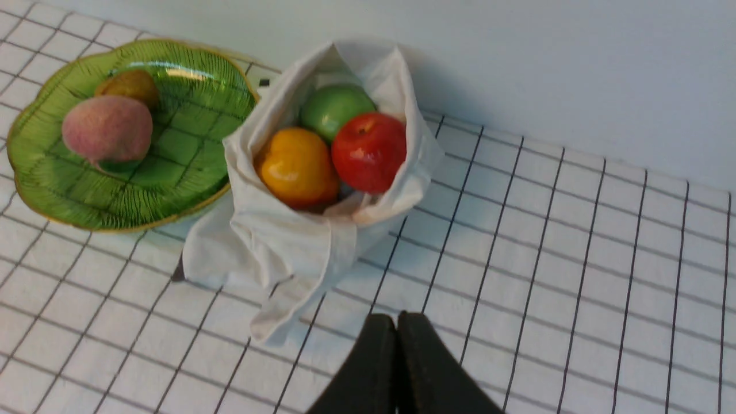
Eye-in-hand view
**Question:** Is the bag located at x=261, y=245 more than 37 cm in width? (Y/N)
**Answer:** N

